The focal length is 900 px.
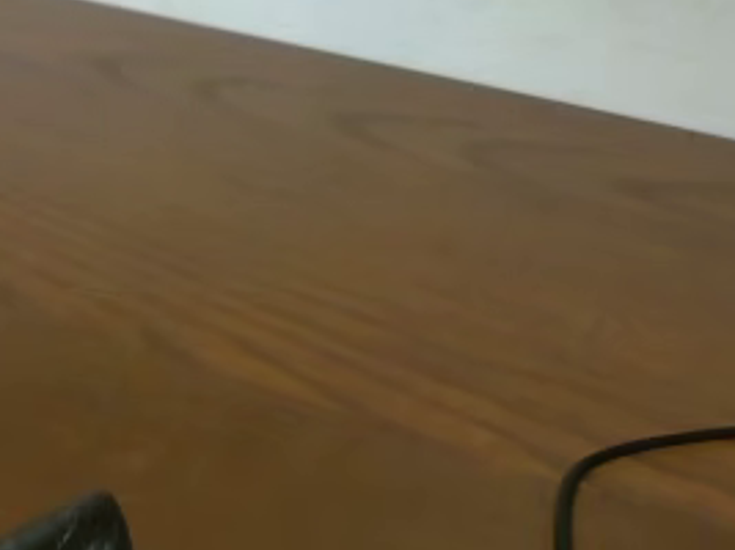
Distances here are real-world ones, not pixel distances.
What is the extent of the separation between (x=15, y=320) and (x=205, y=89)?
26.9 centimetres

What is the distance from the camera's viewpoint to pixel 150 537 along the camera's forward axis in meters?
0.318

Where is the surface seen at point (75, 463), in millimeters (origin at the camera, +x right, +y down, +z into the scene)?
(-101, 67, 349)

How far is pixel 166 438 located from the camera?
14.06 inches

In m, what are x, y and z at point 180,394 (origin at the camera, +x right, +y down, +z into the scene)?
(-0.071, 0.047, 0.378)

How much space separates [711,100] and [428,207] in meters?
0.223

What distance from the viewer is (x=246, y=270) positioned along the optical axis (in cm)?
45.3

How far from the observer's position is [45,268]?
18.04 inches

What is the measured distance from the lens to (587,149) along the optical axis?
0.565 m

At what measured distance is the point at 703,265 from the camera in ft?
1.473

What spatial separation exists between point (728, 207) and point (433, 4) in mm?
267

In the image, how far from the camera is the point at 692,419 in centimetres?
35.1

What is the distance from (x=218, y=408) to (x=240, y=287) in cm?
8.4

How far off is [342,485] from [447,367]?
3.04 inches

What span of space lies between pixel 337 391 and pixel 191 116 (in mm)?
290

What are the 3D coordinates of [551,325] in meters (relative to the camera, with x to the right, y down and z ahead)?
(0.086, 0.024, 0.409)

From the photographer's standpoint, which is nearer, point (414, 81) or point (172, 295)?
point (172, 295)

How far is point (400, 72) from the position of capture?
0.674 m

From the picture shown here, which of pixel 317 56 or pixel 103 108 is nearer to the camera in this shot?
pixel 103 108

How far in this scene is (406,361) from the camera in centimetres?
38.9

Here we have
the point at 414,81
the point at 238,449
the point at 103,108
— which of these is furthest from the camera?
the point at 414,81

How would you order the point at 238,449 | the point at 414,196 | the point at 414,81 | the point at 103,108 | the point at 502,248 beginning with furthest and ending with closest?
the point at 414,81 > the point at 103,108 > the point at 414,196 > the point at 502,248 > the point at 238,449

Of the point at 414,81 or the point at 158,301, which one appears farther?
the point at 414,81
